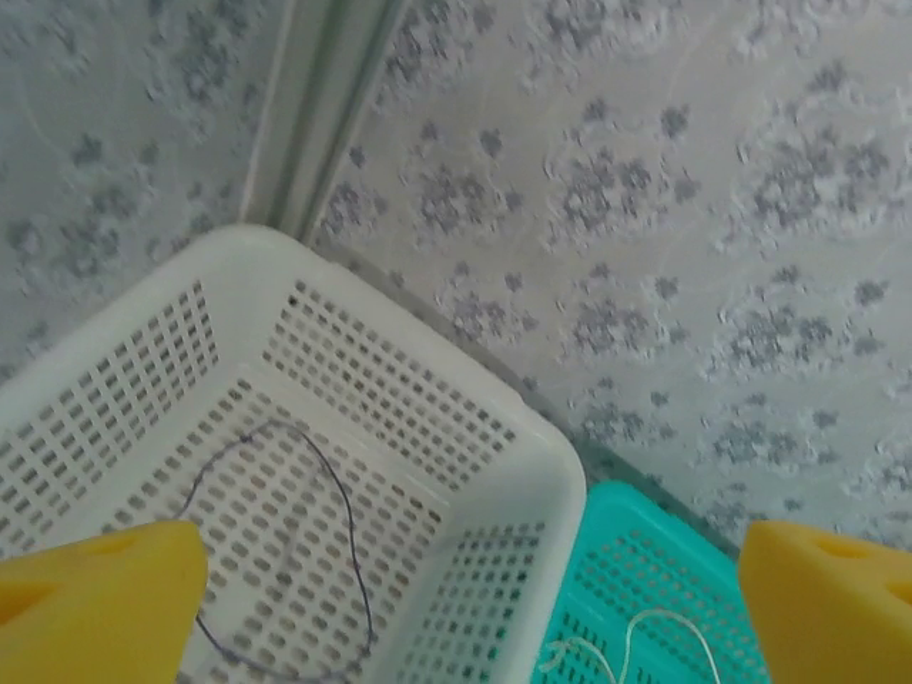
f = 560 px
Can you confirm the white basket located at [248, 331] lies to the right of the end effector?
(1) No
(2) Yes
(1)
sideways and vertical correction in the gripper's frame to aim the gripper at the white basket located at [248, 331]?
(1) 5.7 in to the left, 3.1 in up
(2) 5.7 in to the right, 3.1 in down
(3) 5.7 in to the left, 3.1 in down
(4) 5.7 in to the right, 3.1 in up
(3)
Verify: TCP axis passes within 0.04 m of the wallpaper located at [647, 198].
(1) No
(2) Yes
(1)
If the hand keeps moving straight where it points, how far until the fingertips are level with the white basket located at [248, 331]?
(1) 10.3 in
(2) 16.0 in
(1)
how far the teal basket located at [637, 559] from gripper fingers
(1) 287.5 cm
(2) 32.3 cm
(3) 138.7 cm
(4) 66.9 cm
(2)
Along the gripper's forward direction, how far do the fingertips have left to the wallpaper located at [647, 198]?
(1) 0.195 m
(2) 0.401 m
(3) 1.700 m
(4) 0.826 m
(1)
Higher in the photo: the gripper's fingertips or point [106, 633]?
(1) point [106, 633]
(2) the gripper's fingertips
(2)
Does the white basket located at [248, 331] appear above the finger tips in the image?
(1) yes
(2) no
(1)
